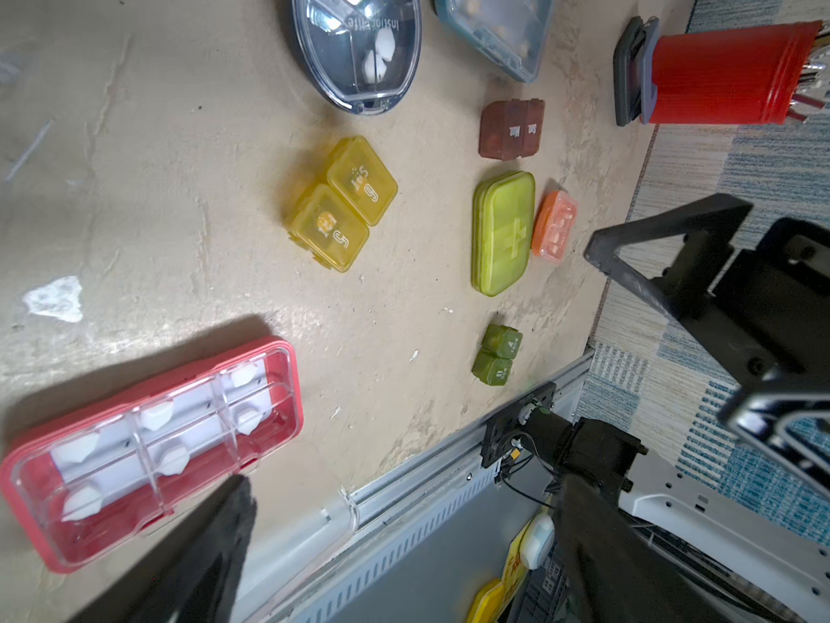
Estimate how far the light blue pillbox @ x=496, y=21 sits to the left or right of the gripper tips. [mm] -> Centering the tool tip on the light blue pillbox @ x=496, y=21 calls for a sideways translation of 55 millimetres to the right.
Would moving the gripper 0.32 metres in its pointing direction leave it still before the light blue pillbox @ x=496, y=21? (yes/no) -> No
